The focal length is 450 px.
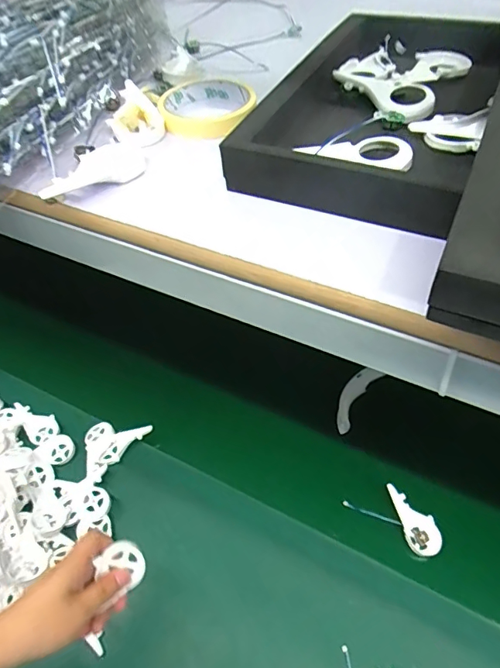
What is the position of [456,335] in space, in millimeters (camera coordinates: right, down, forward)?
(112, 1, 247)

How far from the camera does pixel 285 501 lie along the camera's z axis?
0.65 meters

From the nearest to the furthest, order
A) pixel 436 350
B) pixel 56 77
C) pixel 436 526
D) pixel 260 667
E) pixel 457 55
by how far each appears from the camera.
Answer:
pixel 436 350
pixel 56 77
pixel 457 55
pixel 260 667
pixel 436 526

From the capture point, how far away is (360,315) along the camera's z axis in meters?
0.27

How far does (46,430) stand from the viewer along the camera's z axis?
0.73 meters

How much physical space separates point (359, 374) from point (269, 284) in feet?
1.53

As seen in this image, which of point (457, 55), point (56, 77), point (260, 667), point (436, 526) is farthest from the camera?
point (436, 526)

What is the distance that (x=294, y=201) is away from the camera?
1.057ft

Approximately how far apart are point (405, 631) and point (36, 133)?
638mm

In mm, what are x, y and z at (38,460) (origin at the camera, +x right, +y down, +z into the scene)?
(-328, 196, 701)

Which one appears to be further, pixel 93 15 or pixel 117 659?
pixel 117 659

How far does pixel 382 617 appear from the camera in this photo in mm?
538

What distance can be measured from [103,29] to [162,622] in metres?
0.67

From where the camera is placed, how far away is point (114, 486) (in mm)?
670

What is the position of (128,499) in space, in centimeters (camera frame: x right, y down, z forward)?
(-17.8, 24.2, 66.2)

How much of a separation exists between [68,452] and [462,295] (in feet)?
2.20

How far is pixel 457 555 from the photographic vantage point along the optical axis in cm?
59.1

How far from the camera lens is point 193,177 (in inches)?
15.84

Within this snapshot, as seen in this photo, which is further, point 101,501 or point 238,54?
point 101,501

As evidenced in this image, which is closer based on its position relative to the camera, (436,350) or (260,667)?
(436,350)

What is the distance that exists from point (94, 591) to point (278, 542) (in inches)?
10.40

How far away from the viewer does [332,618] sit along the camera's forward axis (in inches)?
21.41

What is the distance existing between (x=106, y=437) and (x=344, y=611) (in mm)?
413
